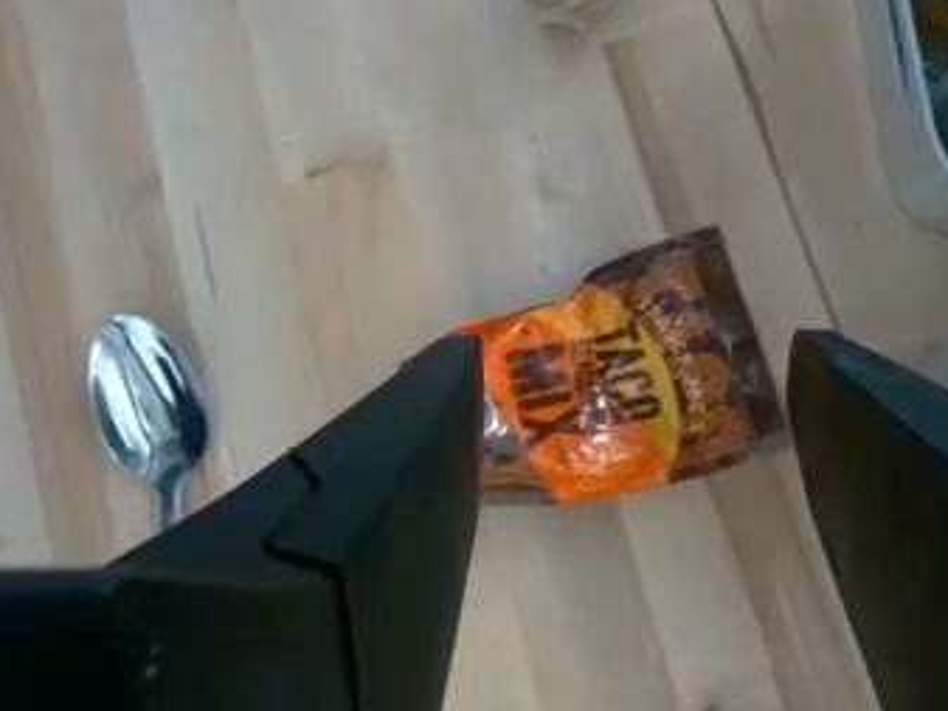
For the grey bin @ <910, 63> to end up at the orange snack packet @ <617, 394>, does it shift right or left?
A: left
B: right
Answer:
A: left
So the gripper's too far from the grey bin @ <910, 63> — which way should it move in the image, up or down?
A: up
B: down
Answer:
A: up
